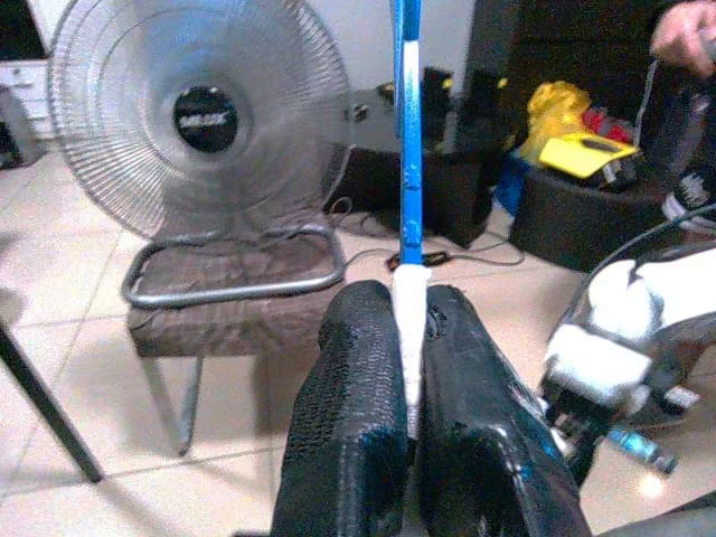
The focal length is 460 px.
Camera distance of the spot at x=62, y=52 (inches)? 25.2 in or so.
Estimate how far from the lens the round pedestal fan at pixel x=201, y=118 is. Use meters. I'd say 0.705 m.
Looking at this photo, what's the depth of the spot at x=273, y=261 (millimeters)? 946 mm.
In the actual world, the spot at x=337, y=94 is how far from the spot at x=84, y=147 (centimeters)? ~41.0 cm
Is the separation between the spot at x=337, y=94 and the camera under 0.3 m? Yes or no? No
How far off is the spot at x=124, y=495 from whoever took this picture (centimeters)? Roughly 93.6 cm.
